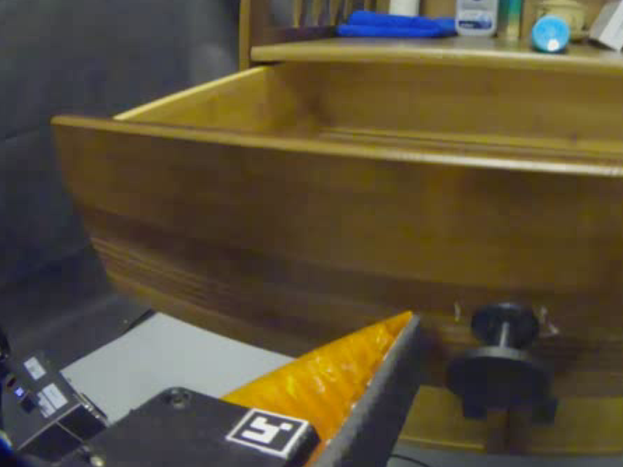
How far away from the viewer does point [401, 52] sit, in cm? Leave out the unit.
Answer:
34
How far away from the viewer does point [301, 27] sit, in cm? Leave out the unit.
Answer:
47
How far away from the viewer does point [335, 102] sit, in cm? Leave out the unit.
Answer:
45
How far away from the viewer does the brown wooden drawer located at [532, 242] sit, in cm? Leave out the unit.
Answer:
12
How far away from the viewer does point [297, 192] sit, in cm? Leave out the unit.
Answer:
15
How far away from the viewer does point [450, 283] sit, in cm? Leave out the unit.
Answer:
15
